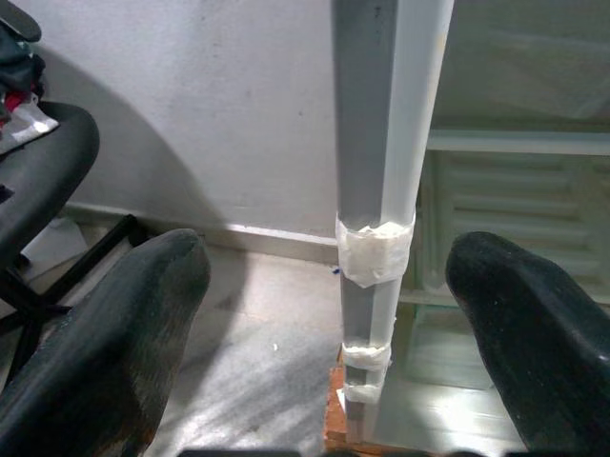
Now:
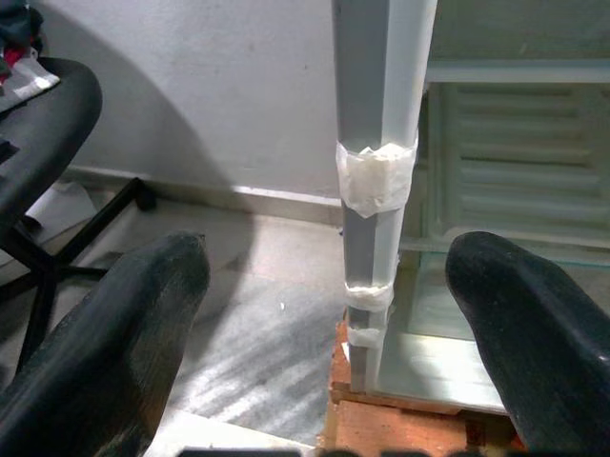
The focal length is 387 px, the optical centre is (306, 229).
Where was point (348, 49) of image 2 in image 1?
[350, 142]
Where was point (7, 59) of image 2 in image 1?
[7, 104]
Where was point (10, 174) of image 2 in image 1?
[3, 218]
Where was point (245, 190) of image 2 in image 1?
[239, 229]
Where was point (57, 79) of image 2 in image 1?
[56, 123]
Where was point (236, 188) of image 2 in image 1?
[230, 226]
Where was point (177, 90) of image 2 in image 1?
[174, 132]
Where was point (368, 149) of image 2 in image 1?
[367, 228]
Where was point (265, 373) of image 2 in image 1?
[257, 419]
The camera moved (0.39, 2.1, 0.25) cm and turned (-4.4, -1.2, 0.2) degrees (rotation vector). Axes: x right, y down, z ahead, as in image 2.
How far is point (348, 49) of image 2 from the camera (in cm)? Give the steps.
Match in image 1: (350, 142)
Lens distortion: small
Corrected for the turn = (350, 142) rotated by (4.4, 1.2, -0.2) degrees = (359, 110)
Parallax in y = 110 - 49 = 61 px
Pixels from centre = 110 - 229 = -119 px
Depth = (focal length * move down - pixels from centre * move ahead) / parallax = (387 * 2.1 - (-119) * 0.25) / 61 = (812.7 - (-29.75)) / 61 = 842.45 / 61 = 13.8 cm
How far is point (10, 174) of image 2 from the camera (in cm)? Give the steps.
Match in image 1: (3, 218)
Lens distortion: small
Corrected for the turn = (3, 218) rotated by (4.4, 1.2, -0.2) degrees = (14, 190)
Parallax in y = 190 - 174 = 16 px
Pixels from centre = 190 - 229 = -39 px
Depth = (focal length * move down - pixels from centre * move ahead) / parallax = (387 * 2.1 - (-39) * 0.25) / 16 = (812.7 - (-9.75)) / 16 = 822.45 / 16 = 51.4 cm
